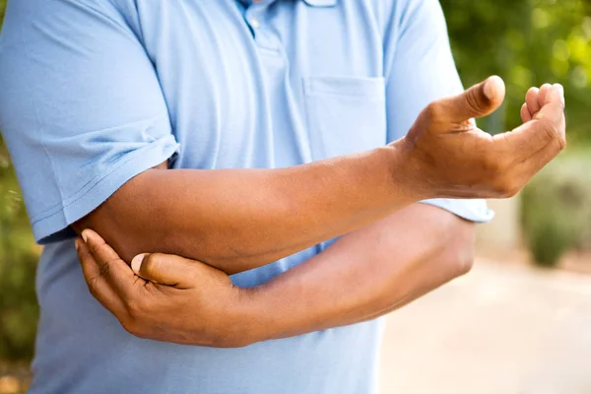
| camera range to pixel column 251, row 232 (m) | 1.5 |
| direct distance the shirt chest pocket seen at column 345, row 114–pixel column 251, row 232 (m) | 0.3 |
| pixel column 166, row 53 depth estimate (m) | 1.6 |
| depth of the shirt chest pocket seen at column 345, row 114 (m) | 1.7 |
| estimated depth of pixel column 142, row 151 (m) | 1.5 |
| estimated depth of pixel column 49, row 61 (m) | 1.5 |
